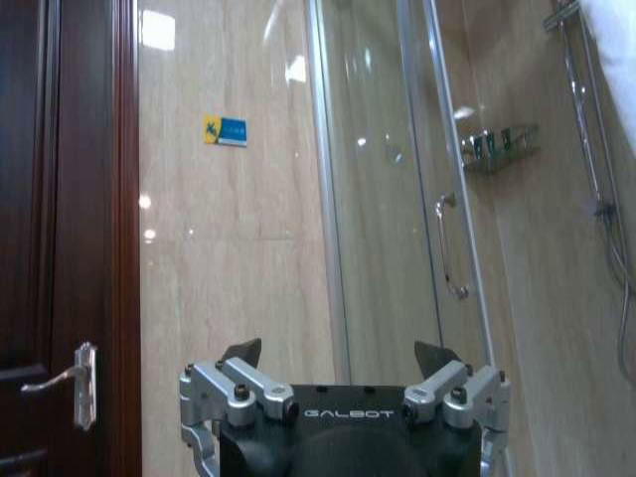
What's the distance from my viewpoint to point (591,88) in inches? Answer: 44.2 inches
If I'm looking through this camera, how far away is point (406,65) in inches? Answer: 29.4 inches
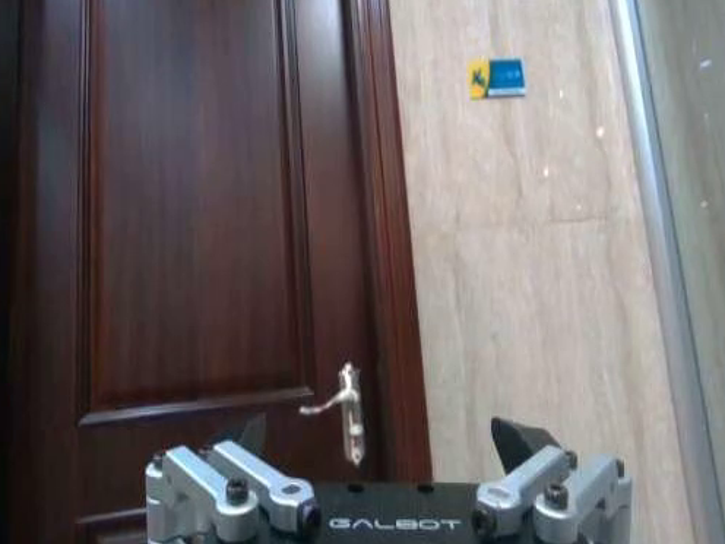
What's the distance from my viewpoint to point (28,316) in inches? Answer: 34.9 inches
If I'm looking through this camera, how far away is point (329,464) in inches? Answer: 36.4 inches
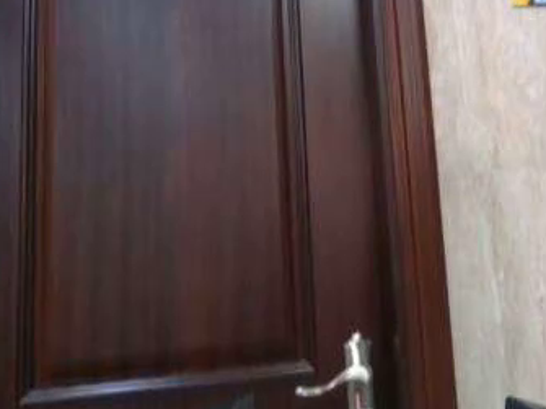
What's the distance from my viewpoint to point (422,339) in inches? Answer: 28.7 inches
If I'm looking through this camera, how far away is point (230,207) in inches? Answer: 35.0 inches
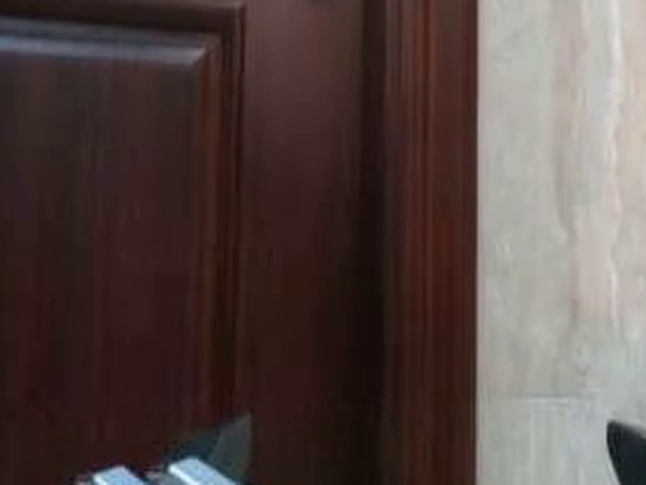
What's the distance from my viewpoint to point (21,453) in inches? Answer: 26.3 inches
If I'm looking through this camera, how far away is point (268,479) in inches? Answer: 27.1 inches
